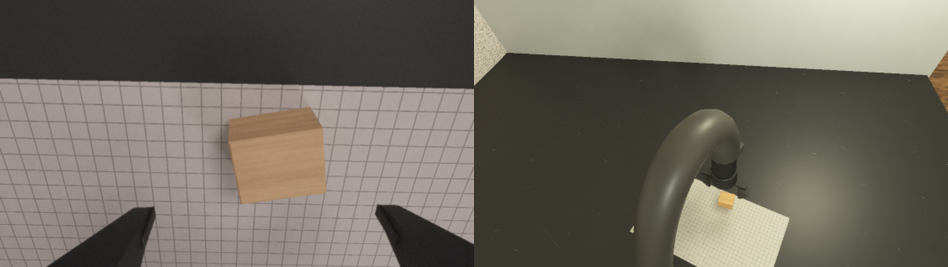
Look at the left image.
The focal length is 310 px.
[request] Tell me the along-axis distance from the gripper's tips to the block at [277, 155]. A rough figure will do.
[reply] About 1 inch.
